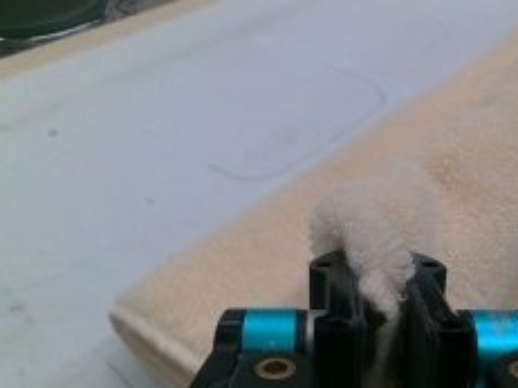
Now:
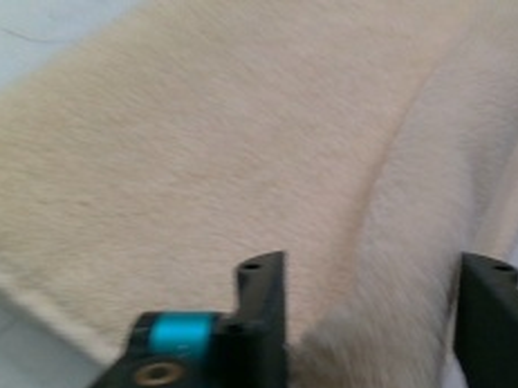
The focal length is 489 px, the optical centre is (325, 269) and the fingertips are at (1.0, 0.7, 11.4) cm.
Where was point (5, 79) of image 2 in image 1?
[214, 213]
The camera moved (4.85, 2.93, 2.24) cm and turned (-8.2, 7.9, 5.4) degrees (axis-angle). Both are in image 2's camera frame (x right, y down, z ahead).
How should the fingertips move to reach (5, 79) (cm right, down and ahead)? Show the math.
In image 1: (214, 213)
Lens distortion: small
Corrected for the turn = (214, 213) rotated by (8.2, -7.9, -5.4) degrees = (128, 151)
Disparity in x = 128 - 5 = 123 px
Pixels from centre = 128 - 325 = -197 px
Depth = (focal length × move right - pixels from centre × move ahead) / disparity = (489 × 4.85 - (-197) × 2.24) / 123 = (2371.65 - (-441.28)) / 123 = 2812.93 / 123 = 22.9 cm
Right of the camera ≈ -15.2 cm
Down from the camera ≈ -9.0 cm
From the fingertips = (right, down, depth) - fingertips = (-15.2, -9.0, 22.9) - (1.0, 0.7, 11.4) = (-16.2, -9.7, 11.5) cm
Between the fingers? no
